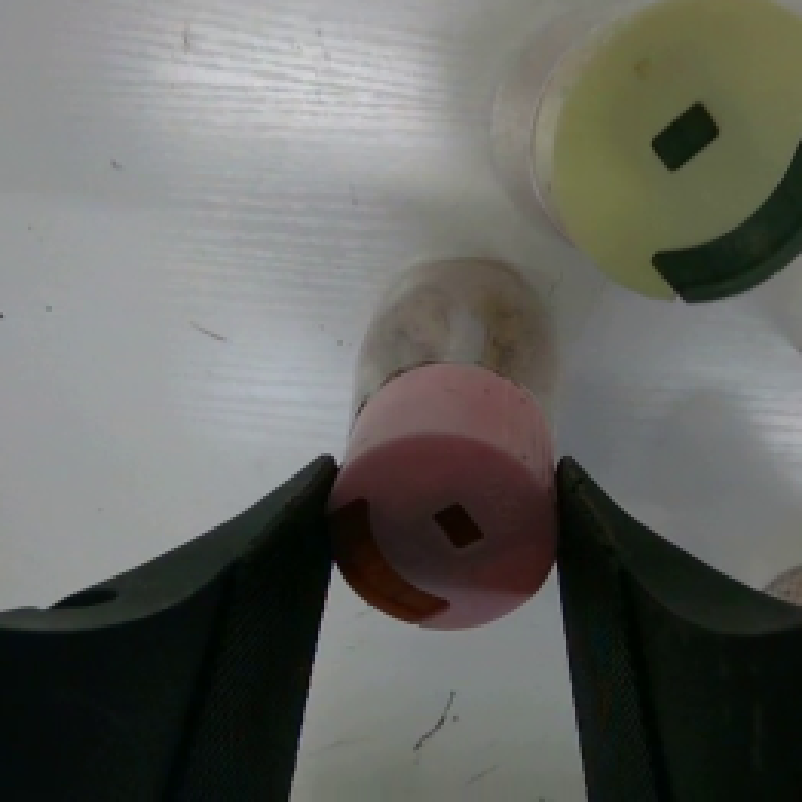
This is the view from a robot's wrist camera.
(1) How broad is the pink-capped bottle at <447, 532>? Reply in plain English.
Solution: About 4.0 centimeters.
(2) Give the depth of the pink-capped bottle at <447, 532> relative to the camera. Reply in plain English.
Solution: About 12.6 centimeters from the camera.
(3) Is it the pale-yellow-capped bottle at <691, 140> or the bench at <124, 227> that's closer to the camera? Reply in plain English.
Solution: the pale-yellow-capped bottle
